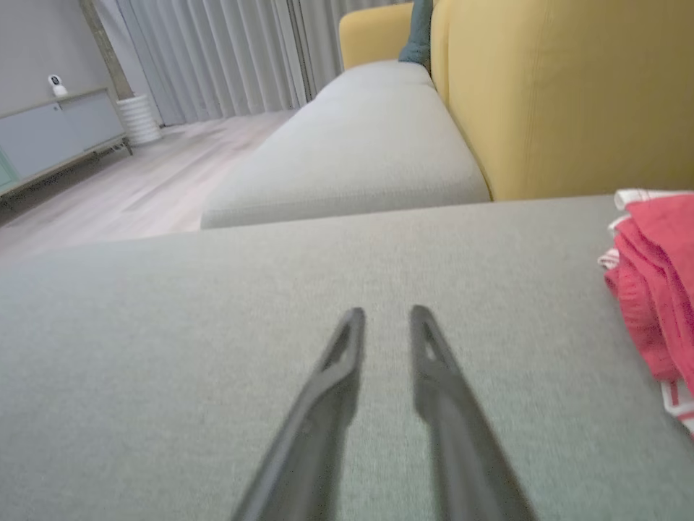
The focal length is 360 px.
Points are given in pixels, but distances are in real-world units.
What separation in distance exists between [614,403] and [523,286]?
0.111 meters

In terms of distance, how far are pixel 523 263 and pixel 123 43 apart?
4.381m

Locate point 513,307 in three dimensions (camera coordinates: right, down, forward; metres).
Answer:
(0.127, 0.035, 0.259)

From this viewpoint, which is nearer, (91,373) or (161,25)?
(91,373)

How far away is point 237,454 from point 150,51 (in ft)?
14.636

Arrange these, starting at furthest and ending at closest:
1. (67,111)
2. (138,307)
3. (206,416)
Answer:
(67,111)
(138,307)
(206,416)

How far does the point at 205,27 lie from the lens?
3.518 metres

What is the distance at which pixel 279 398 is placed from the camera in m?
0.232

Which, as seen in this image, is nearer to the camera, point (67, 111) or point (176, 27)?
point (67, 111)

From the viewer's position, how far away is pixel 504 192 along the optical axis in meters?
0.595

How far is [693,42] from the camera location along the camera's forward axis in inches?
15.67

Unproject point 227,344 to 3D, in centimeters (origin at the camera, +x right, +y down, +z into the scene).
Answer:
(-9.4, 6.7, 28.5)

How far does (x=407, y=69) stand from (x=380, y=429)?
2131mm

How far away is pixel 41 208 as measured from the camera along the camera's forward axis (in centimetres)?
218.8

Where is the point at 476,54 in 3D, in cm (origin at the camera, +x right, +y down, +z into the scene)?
(28.5, -45.4, 78.9)

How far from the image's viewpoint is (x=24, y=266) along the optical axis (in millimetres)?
543

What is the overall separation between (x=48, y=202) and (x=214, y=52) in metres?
2.179

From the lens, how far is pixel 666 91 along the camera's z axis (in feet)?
1.406

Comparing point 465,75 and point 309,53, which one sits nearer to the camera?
point 465,75

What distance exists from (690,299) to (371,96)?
128.3cm

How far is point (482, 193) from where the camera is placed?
636 millimetres

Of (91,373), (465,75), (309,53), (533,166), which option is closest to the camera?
(91,373)

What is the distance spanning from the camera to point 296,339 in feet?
0.895
